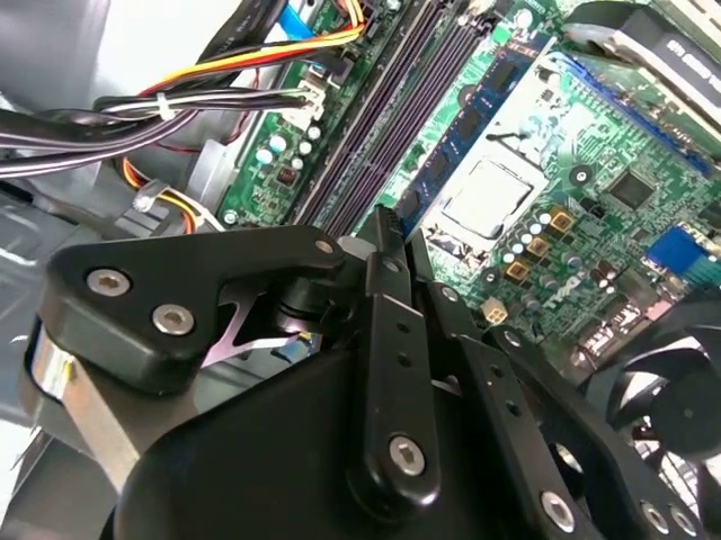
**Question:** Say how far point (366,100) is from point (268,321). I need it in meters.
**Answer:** 0.137 m

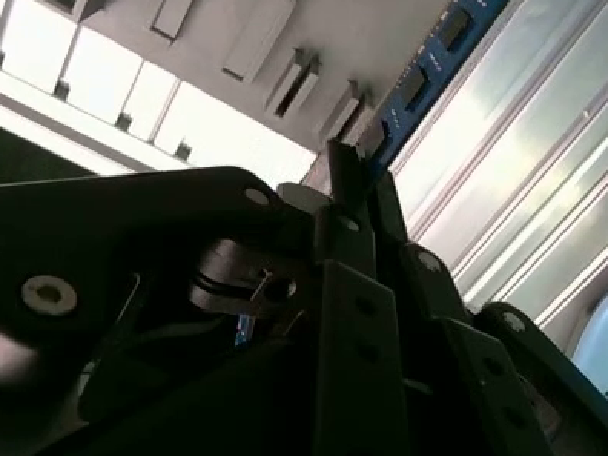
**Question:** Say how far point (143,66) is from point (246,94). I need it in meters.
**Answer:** 0.062 m

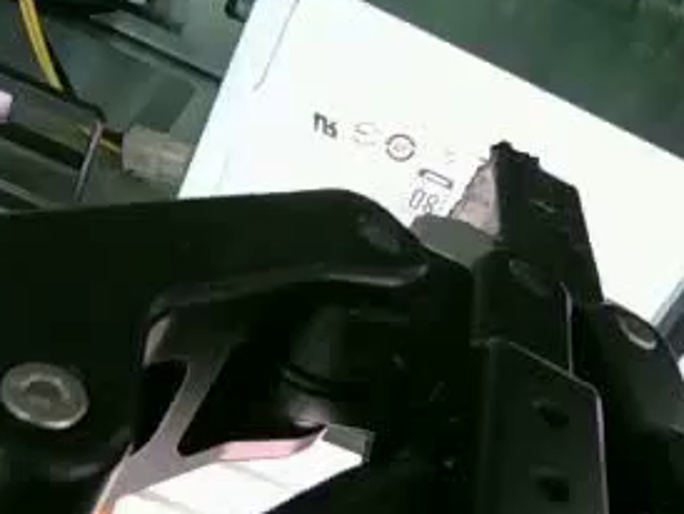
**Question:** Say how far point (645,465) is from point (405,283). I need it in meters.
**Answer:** 0.032 m

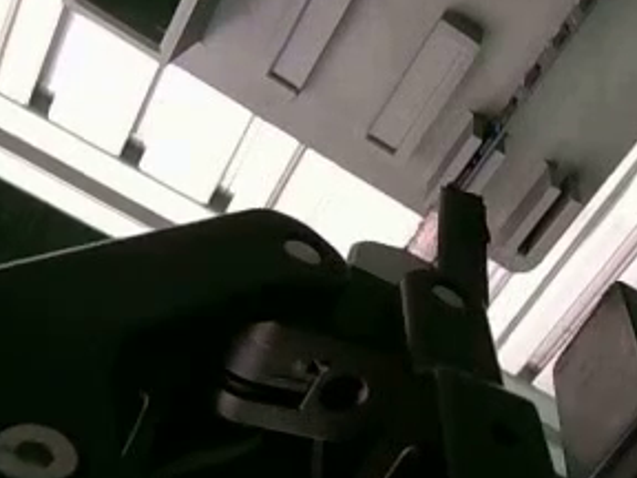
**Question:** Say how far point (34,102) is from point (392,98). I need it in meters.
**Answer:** 0.150 m

